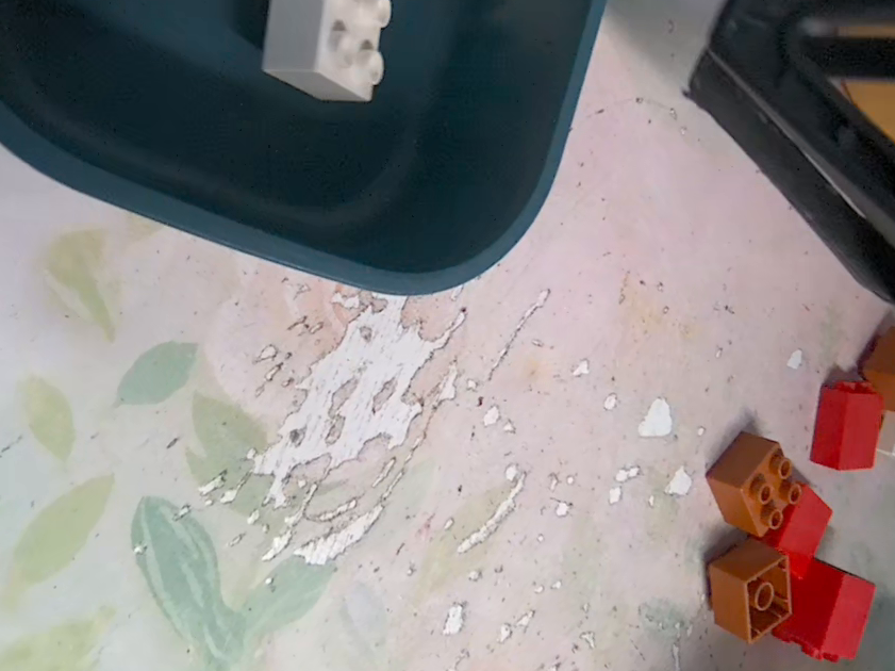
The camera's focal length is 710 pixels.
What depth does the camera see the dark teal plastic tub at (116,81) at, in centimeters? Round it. It's roughly 20 cm from the lens.
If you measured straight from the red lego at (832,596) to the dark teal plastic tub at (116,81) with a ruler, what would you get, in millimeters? The distance is about 389 mm.
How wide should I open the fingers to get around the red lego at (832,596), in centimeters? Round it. 4 cm wide.
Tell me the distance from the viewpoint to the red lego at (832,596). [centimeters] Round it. Approximately 35 cm.
